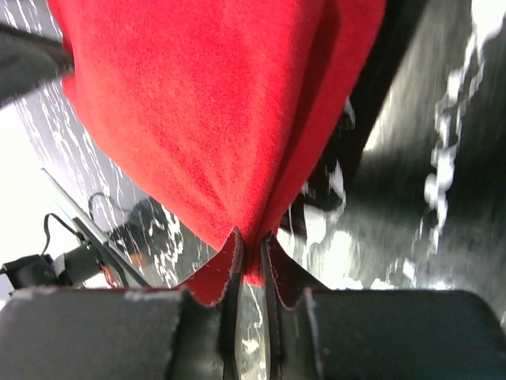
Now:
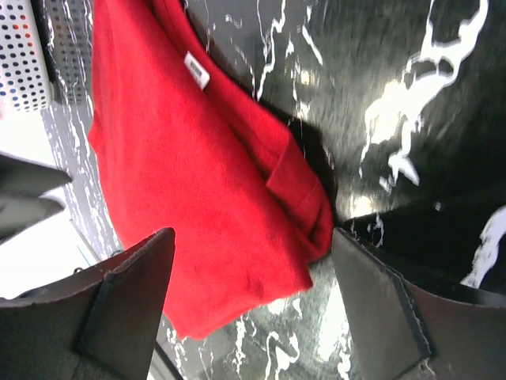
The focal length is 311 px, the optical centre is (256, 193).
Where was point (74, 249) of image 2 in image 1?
[50, 204]
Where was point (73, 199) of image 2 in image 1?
[35, 134]
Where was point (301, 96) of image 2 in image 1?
out of view
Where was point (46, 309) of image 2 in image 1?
on the gripper
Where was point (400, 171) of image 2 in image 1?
out of view
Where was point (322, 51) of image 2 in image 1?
out of view
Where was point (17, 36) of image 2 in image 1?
out of view
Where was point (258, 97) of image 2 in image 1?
out of view
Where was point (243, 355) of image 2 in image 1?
hidden
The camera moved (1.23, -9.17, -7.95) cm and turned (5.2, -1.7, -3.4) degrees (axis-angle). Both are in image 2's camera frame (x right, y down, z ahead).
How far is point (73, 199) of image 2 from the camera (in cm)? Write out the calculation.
Match in image 1: (35, 134)
Lens distortion: small
Corrected for the turn = (35, 134) rotated by (-5.2, 1.7, 3.4) degrees = (55, 151)
Shift in y = 151 − 199 = -48 px
Pixels from centre = 151 − 193 = -42 px
Depth = (focal length × move down − pixels from centre × move ahead) / shift = (311 × (-9.17) − (-42) × (-7.95)) / (-48) = (-2851.87 − 333.9) / (-48) = -3185.77 / (-48) = 66.4 cm
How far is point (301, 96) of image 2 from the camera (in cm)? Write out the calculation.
Match in image 1: out of view, so can't triangulate
Estimated depth ≈ 14.1 cm
